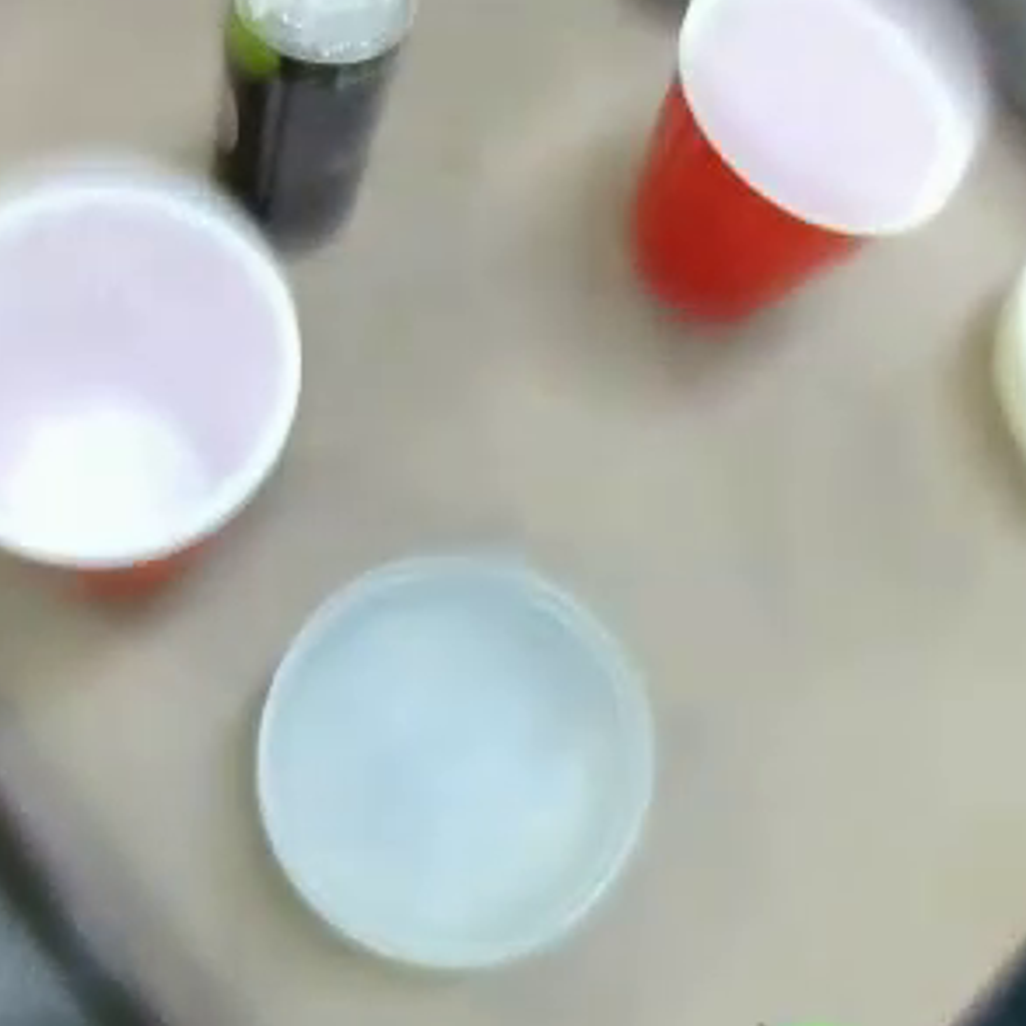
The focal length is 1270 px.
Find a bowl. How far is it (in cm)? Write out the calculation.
Location: (460, 758)
Endpoints: (308, 906), (597, 617)
Size in the image = √((597 - 308)² + (906 - 617)²) = 409 px
Physical size ≈ 11.8 cm
Depth = focal length · physical size / size in the image = 1270 · 11.8 / 409 = 36.6 cm
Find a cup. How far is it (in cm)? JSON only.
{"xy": [96, 376], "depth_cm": 38.4}
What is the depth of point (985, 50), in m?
0.499
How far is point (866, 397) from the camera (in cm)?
45.2
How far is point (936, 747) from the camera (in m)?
0.429
